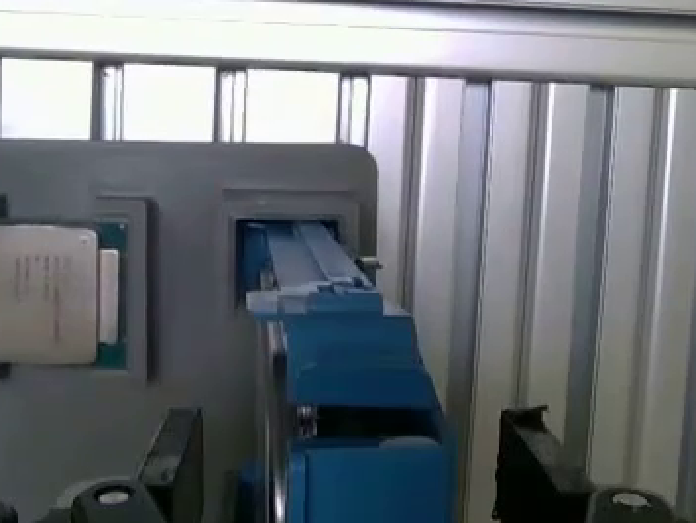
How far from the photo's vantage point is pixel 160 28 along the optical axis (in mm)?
235

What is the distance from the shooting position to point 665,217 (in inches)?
10.22

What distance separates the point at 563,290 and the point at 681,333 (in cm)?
4.3

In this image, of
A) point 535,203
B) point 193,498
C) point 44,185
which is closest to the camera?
point 193,498

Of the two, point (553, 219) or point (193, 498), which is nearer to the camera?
point (193, 498)

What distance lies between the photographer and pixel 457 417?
0.266 meters

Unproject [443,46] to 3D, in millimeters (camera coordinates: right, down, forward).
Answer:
(30, -69, 244)

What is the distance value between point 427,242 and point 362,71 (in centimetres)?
5.9

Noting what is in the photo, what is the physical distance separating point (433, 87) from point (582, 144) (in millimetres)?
52

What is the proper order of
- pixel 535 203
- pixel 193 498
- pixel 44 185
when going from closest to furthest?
pixel 193 498, pixel 44 185, pixel 535 203

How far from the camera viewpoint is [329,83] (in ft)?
0.798

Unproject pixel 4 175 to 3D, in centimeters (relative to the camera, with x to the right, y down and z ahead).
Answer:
(-10.7, -2.7, 23.2)

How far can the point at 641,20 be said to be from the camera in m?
0.250

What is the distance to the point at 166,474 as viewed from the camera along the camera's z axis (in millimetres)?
112

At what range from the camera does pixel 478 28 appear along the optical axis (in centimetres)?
24.6

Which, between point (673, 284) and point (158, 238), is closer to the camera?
point (158, 238)

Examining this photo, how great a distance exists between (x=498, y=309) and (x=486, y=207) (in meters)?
0.034

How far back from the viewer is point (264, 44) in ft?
0.784

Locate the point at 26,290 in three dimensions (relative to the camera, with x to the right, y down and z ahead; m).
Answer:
(-0.096, 0.009, 0.225)

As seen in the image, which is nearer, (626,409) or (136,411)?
(136,411)

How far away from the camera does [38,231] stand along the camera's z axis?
0.222 meters

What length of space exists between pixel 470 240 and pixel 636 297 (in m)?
0.058

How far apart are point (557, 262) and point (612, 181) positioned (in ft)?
0.104
